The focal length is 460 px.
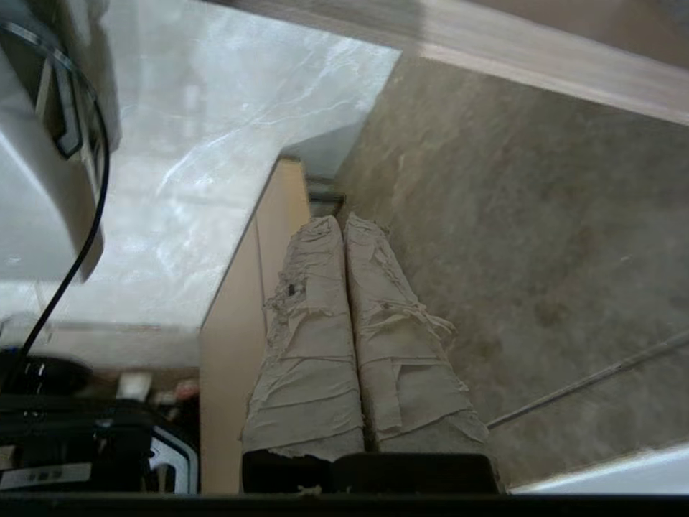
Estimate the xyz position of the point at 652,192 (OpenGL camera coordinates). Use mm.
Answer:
(235, 51, -376)

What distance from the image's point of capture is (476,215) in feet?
1.82

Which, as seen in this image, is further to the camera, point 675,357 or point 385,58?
point 385,58

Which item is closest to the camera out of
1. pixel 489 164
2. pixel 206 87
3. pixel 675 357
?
pixel 675 357

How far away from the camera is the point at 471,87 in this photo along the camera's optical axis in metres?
0.57

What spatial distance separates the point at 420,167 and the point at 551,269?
258 mm

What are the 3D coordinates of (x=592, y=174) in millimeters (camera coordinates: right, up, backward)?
(214, 73, -423)

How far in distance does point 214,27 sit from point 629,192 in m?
0.52

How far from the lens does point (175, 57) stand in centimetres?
63.3

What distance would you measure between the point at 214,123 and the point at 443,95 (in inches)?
14.12

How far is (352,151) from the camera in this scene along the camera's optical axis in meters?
0.84

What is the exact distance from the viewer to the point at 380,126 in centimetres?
76.2

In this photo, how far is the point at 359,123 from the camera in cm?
80.1

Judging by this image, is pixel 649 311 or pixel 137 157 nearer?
pixel 649 311

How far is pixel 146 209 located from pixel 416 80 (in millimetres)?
547

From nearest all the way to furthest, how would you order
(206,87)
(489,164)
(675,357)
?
(675,357) → (489,164) → (206,87)

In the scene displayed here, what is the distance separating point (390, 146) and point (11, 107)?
50.0cm

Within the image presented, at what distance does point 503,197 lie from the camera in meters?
0.52

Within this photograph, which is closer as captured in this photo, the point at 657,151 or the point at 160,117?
the point at 657,151

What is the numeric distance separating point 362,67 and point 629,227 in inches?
18.02

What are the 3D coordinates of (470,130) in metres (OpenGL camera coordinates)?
(0.148, 0.153, -0.569)

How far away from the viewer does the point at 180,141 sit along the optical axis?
75.3 centimetres

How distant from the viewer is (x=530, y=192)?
0.48 m
